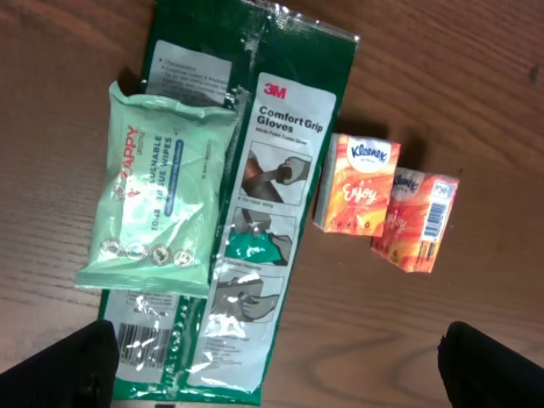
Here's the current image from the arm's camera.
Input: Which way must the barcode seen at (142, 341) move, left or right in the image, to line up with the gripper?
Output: right
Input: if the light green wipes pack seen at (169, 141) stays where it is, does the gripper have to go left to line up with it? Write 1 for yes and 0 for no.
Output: 1
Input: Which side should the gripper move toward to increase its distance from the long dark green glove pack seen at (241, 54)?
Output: right
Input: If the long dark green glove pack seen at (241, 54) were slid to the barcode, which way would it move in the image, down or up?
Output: down
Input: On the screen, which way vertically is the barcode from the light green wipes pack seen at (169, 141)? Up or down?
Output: down
